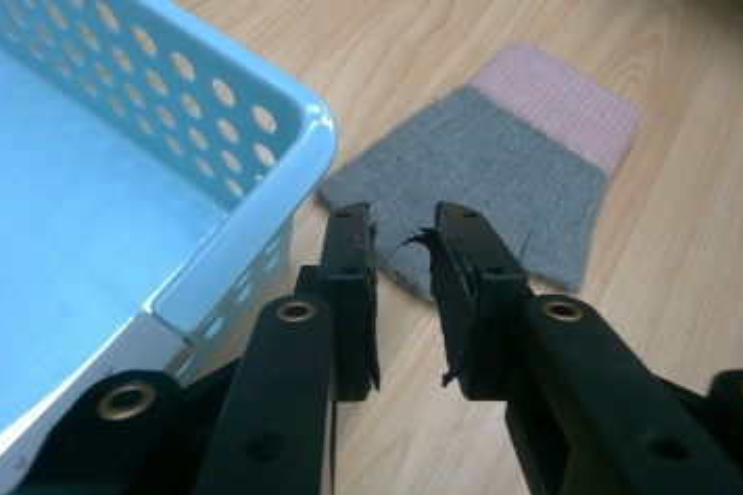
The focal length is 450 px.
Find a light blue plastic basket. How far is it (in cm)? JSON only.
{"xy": [132, 149], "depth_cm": 19.3}
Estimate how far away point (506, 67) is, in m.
0.232
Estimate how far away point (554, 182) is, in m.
0.210
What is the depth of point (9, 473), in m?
0.065
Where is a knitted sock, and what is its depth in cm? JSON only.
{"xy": [510, 151], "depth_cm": 21.2}
